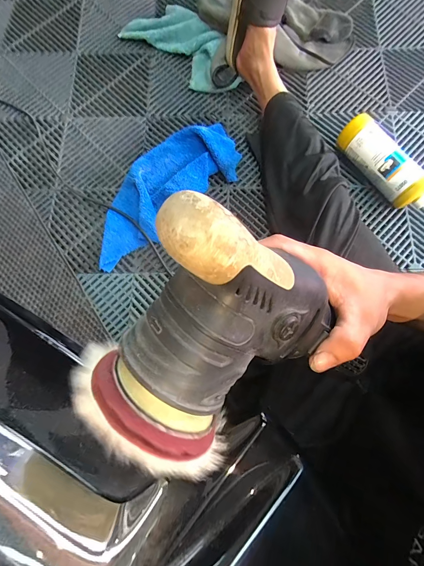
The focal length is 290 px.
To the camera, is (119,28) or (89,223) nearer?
(89,223)

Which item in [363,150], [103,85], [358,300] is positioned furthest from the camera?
[103,85]

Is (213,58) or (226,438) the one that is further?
(213,58)

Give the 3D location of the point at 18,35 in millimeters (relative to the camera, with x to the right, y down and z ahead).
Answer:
(-494, -640, 795)

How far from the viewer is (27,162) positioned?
71.8 cm

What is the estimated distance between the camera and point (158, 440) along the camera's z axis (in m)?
0.16

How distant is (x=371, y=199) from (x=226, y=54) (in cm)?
48.1

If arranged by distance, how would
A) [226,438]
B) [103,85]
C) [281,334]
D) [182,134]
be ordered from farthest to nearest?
[103,85] → [182,134] → [226,438] → [281,334]

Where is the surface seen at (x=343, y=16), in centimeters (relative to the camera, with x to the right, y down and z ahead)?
(32.1, -64.7, 66.9)

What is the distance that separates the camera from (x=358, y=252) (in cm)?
46.4

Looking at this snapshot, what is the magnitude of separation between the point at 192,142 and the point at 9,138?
1.438 feet

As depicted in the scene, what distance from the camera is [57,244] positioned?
665 mm

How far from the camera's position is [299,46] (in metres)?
0.68

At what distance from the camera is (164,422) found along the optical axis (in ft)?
0.55

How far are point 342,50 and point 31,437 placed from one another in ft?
3.04

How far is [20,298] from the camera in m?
0.63

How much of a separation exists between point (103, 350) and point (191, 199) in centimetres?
12.5

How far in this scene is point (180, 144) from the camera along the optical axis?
2.168 ft

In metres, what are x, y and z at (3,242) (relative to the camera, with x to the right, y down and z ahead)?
(-0.434, -0.085, 0.663)

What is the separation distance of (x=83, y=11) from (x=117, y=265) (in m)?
0.70

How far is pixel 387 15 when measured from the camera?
69.7 cm

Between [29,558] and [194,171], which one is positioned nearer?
[29,558]
